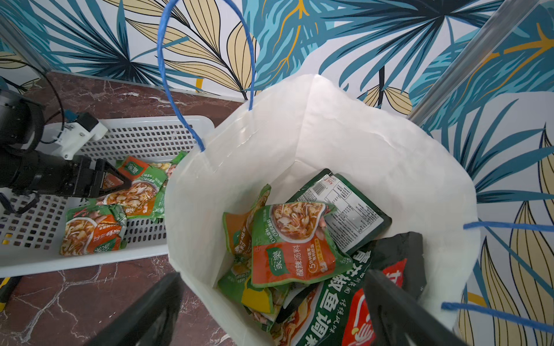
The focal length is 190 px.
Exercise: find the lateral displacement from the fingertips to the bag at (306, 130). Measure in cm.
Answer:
Just about 5.8cm right.
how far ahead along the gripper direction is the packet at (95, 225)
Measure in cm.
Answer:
Approximately 22.6cm.
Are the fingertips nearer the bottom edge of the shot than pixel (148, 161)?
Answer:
Yes.
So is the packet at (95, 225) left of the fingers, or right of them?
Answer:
Pretty sure it's left.
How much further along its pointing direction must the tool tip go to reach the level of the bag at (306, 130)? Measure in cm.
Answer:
Looks like 27.6cm.
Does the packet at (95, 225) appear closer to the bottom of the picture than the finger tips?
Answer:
No.
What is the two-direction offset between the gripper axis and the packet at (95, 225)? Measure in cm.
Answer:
It's 34.5cm left and 16.9cm down in the gripper's frame.
